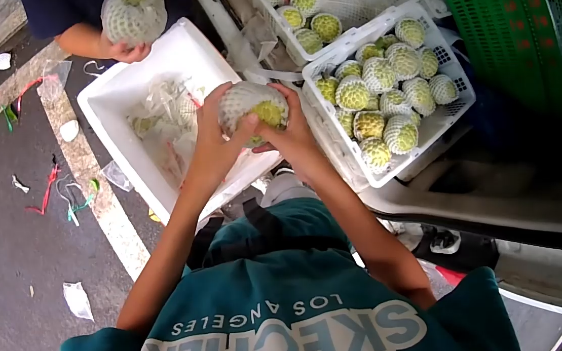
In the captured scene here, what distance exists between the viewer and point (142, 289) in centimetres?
33.0

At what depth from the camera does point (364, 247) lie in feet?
1.226

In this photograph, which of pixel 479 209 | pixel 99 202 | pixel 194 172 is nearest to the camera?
pixel 194 172

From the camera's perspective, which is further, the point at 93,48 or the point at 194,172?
the point at 93,48

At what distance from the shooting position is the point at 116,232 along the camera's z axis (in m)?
1.259

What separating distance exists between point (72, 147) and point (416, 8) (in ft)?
4.888

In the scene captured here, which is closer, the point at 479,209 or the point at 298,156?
the point at 298,156

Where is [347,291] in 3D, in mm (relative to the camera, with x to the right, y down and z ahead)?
(69, 116, 292)

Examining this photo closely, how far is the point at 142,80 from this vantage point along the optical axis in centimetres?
86.8

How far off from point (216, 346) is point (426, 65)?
90.6 centimetres

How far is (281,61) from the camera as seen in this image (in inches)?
34.89

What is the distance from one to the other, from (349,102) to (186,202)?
561 mm

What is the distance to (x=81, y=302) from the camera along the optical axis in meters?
1.188

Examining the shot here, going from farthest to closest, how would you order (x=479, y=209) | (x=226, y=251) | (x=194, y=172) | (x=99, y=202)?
1. (x=99, y=202)
2. (x=479, y=209)
3. (x=226, y=251)
4. (x=194, y=172)

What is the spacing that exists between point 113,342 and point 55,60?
1.480m

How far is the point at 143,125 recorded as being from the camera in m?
1.015

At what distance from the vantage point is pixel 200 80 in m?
1.109

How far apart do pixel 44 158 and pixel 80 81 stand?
1.380 feet

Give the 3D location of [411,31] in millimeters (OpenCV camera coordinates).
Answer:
(400, -409, 789)

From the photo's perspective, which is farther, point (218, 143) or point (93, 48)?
point (93, 48)

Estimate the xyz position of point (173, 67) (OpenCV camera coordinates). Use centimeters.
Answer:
(-38.7, -39.3, 103.6)

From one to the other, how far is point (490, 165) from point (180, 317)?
87.5cm

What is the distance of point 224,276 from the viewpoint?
0.340m
